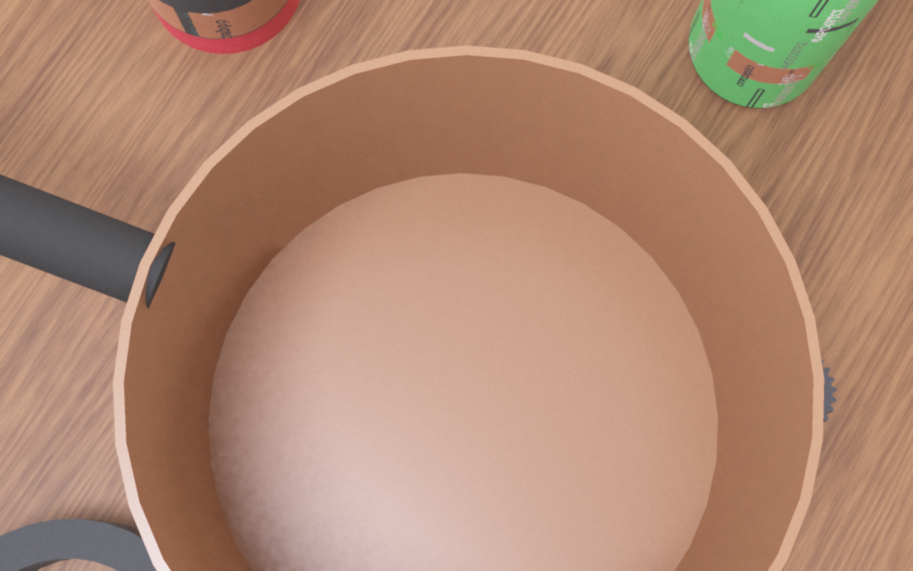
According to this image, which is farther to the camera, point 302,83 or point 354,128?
point 302,83

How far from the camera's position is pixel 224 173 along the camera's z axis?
1.215 feet

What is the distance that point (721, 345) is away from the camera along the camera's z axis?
44.0 centimetres

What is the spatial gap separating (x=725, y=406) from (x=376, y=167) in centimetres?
15.3

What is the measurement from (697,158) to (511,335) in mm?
120

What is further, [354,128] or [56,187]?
[56,187]

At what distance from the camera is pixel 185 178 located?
47.9 centimetres

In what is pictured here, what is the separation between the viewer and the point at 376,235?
0.470m

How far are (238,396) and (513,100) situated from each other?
15.2 cm

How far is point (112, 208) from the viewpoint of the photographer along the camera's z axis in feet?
1.561

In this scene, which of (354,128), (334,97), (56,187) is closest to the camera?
(334,97)

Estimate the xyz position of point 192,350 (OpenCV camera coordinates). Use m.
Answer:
(-0.090, 0.022, 0.422)

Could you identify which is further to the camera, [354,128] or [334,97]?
[354,128]

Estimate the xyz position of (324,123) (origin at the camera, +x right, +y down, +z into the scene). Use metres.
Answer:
(-0.042, -0.051, 0.391)

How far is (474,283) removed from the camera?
1.533 ft

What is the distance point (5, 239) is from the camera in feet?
1.151

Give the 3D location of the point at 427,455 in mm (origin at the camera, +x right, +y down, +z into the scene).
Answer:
(-11, 62, 454)

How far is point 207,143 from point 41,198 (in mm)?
132

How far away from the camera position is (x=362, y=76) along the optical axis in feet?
1.211

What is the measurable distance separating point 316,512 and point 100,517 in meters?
0.079

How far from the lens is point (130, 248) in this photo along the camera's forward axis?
1.163ft

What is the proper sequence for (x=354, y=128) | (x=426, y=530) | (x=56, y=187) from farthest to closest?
1. (x=56, y=187)
2. (x=426, y=530)
3. (x=354, y=128)

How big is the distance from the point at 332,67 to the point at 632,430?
18.3 centimetres
